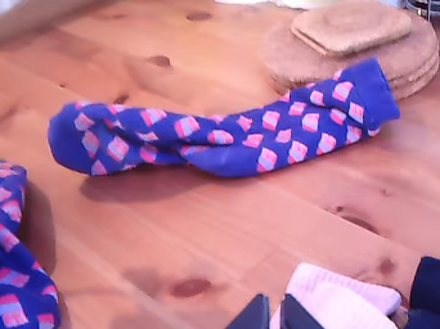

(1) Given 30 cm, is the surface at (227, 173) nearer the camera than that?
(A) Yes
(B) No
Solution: (B) No
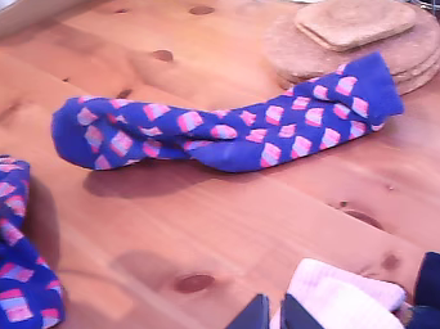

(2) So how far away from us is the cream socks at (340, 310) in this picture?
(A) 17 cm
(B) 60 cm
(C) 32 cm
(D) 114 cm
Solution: (C) 32 cm
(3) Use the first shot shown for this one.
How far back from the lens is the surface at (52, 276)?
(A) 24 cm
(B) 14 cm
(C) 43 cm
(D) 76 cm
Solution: (C) 43 cm
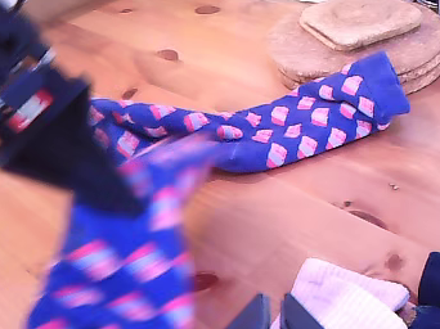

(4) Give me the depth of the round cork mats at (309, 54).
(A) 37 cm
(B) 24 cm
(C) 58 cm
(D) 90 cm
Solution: (C) 58 cm
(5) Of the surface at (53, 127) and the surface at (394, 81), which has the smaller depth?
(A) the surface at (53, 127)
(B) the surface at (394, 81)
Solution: (A) the surface at (53, 127)
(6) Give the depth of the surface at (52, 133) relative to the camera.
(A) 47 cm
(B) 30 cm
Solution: (B) 30 cm
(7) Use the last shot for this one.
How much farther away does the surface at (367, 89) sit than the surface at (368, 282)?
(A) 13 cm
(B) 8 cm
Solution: (A) 13 cm
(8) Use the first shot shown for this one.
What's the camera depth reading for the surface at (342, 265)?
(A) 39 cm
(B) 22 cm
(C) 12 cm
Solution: (A) 39 cm
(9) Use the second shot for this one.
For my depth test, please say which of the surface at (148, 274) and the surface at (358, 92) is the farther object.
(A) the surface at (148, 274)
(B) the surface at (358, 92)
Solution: (B) the surface at (358, 92)
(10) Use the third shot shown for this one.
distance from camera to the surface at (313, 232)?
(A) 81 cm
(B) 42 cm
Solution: (B) 42 cm
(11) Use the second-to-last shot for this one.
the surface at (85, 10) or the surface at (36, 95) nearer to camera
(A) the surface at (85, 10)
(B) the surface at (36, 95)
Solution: (B) the surface at (36, 95)
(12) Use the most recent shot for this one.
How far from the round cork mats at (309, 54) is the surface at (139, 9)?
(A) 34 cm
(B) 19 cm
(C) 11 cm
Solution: (A) 34 cm
